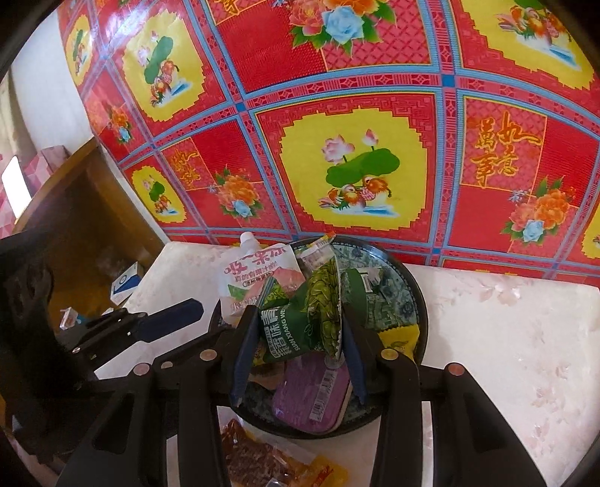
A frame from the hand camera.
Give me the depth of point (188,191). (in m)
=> approx. 0.263m
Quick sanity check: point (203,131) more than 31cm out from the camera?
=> no
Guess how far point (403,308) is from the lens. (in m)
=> approx. 0.159m
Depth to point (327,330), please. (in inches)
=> approx. 4.0in
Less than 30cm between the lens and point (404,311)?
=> yes
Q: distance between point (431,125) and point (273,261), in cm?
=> approx. 15.9cm
